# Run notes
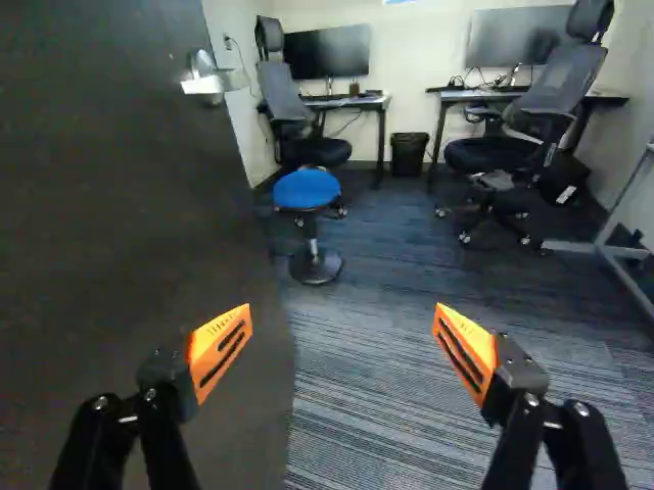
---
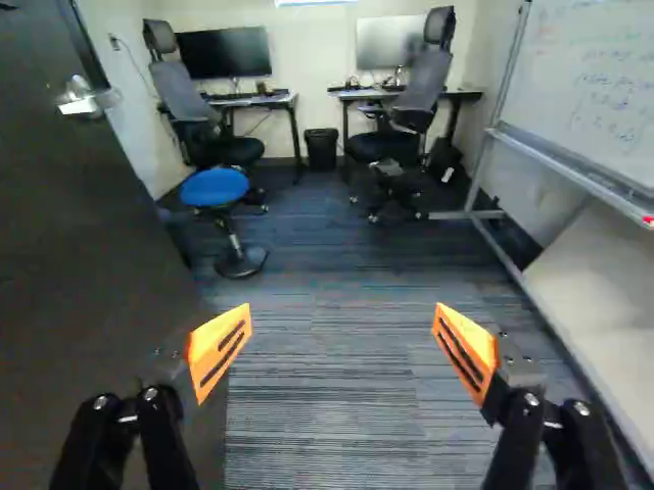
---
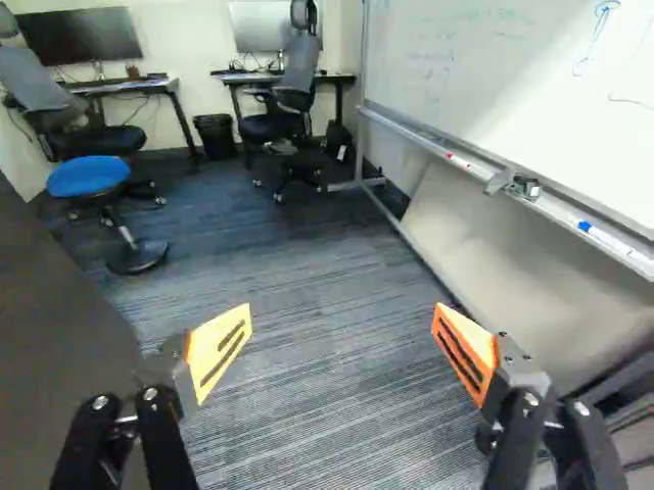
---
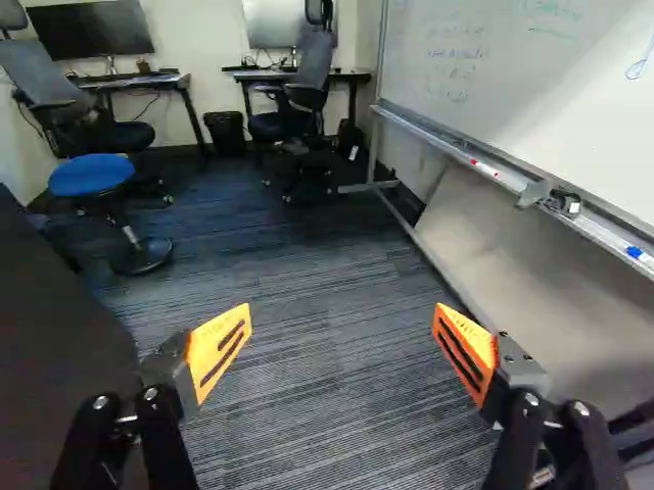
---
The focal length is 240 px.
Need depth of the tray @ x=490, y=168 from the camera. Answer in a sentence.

The tray @ x=490, y=168 has a depth from the camera of 0.835 m.

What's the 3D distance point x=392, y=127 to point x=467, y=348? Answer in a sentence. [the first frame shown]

Point x=467, y=348 lies at a distance from point x=392, y=127 of about 2.886 m.

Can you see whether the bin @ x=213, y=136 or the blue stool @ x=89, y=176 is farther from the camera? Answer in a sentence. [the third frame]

Of the bin @ x=213, y=136 and the blue stool @ x=89, y=176, the camera is farther from the bin.

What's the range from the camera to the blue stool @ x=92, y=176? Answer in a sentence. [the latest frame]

The distance from the camera to the blue stool @ x=92, y=176 is 1.034 m.

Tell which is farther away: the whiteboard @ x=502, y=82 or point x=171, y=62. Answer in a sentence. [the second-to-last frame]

Between the whiteboard @ x=502, y=82 and point x=171, y=62, the one lying at greater depth is point x=171, y=62.

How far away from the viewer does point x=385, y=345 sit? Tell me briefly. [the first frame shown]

Point x=385, y=345 lies at roughly 1.087 m from the camera.

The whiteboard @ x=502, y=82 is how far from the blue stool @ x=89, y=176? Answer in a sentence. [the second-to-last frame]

The segment joining the blue stool @ x=89, y=176 and the whiteboard @ x=502, y=82 has a length of 1.680 m.

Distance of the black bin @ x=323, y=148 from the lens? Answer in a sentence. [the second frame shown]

Relative to the camera, the black bin @ x=323, y=148 sits at a depth of 2.691 m.

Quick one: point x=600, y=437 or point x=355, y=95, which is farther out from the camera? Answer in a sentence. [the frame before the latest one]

Depth comparison of point x=355, y=95 and point x=600, y=437: the farther is point x=355, y=95.

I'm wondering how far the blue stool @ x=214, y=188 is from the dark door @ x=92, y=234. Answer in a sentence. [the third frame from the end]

Measured point to point, the dark door @ x=92, y=234 and the blue stool @ x=214, y=188 are 0.834 m apart.

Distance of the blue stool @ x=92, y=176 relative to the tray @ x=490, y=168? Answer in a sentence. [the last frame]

The distance from the tray @ x=490, y=168 to the blue stool @ x=92, y=176 is 1.605 m.

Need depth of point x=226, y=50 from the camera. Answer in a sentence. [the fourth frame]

From the look of it, point x=226, y=50 is 2.296 m from the camera.

